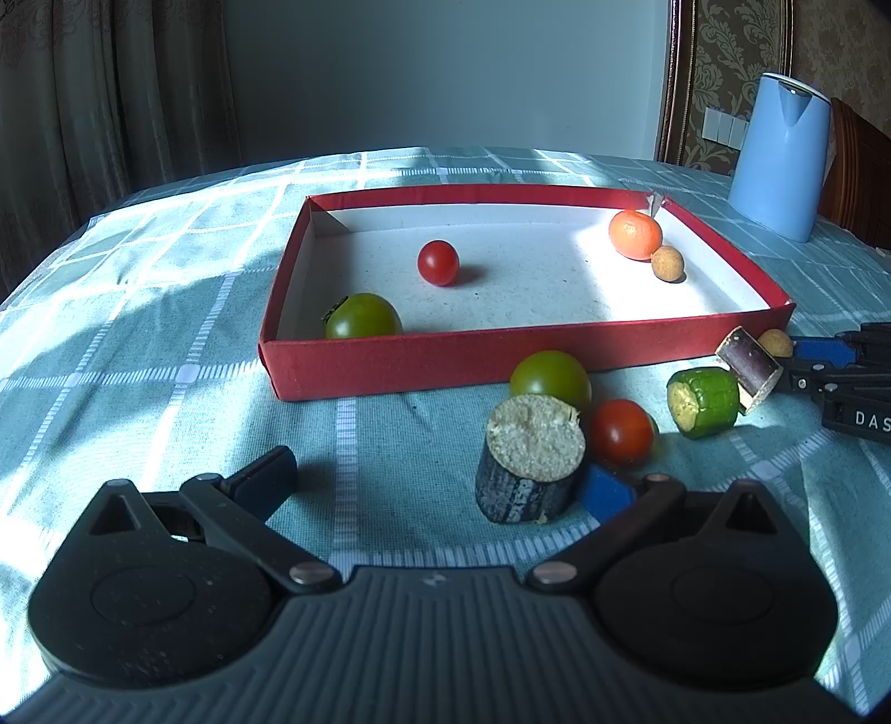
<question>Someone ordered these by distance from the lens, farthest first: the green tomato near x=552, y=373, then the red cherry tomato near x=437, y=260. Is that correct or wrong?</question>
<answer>wrong</answer>
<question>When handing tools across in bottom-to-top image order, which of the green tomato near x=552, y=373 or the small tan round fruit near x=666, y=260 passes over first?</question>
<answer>the green tomato</answer>
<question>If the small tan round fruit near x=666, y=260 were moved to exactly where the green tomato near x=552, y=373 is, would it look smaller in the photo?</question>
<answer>no</answer>
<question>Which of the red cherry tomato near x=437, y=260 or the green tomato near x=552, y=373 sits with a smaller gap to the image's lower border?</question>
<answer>the green tomato</answer>
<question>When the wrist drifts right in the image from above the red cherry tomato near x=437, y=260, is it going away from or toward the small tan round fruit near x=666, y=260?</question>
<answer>toward</answer>
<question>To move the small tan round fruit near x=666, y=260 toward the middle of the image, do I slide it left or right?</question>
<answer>left</answer>
